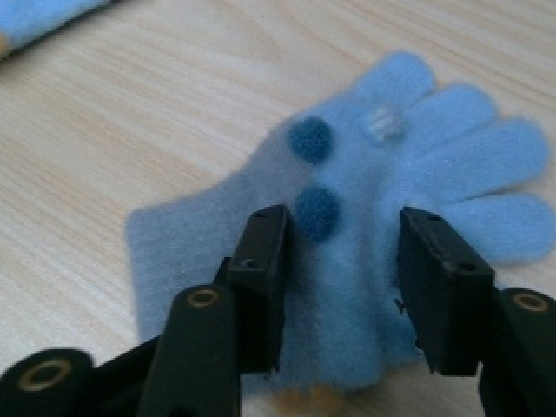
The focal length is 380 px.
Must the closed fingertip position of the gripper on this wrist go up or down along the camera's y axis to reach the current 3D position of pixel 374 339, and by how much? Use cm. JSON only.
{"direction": "down", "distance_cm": 2.3}

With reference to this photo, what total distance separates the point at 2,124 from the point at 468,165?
15.3cm

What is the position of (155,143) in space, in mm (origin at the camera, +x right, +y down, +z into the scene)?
(-41, -22, 130)

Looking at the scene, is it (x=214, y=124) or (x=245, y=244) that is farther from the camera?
(x=214, y=124)

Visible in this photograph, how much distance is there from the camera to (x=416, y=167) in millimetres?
97

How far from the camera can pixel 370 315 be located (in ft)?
0.282

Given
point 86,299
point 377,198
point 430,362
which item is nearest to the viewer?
point 430,362

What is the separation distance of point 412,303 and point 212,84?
0.326 ft

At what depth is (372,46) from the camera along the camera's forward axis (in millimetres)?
134

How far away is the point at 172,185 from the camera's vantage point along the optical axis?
0.410 feet

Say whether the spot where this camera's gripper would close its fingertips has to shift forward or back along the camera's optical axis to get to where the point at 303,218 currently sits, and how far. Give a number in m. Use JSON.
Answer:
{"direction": "back", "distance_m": 0.018}

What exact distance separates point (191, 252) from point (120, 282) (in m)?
0.032

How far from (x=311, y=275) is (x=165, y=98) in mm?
86

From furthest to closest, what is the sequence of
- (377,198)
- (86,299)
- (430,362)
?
(86,299) → (377,198) → (430,362)

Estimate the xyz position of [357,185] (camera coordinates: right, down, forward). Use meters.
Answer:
(0.020, -0.006, 0.095)

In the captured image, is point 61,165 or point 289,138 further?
point 61,165

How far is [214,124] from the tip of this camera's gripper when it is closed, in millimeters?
55

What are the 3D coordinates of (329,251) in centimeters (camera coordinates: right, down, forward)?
(1.2, 1.0, 9.1)

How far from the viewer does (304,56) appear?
0.135m

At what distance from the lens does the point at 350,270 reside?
0.089m

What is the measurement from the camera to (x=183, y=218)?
0.396ft

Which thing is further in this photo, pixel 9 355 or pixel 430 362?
pixel 9 355

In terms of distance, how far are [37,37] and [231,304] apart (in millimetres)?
134

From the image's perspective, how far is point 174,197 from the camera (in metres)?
0.124

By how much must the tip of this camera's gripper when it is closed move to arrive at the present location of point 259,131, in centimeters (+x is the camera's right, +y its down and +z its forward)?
(-2.3, -3.2, 1.7)

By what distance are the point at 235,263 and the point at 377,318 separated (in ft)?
0.125

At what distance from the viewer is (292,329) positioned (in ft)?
0.281
